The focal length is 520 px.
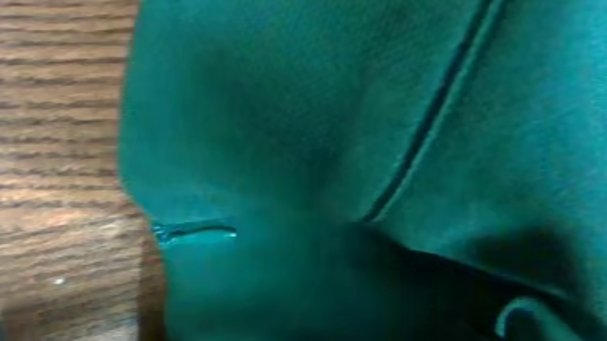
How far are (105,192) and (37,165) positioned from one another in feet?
0.047

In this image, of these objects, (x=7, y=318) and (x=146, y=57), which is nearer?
(x=146, y=57)

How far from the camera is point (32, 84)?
93 mm

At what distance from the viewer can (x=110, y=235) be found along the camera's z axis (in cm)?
10.3

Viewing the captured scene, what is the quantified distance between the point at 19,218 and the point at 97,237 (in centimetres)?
1.6

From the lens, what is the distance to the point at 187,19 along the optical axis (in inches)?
2.65

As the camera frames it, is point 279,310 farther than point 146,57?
Yes

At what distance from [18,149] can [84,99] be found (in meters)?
0.016

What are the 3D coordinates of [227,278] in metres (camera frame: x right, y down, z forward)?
(-0.016, 0.022, 0.105)

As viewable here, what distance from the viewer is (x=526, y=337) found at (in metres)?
0.087

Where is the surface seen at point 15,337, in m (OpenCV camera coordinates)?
(-0.057, 0.033, 0.095)

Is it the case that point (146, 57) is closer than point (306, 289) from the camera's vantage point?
Yes

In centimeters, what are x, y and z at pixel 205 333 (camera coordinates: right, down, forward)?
(-2.1, 3.4, 10.7)

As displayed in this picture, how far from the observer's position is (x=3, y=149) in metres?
0.091

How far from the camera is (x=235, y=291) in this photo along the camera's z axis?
10.5cm

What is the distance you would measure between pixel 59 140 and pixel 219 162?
0.039 meters

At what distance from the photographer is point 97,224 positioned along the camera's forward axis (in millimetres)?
101

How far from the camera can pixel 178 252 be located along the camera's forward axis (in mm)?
104

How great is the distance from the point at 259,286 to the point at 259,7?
0.059 meters

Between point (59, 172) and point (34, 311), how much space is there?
2.8 centimetres

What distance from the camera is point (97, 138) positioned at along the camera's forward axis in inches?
3.94
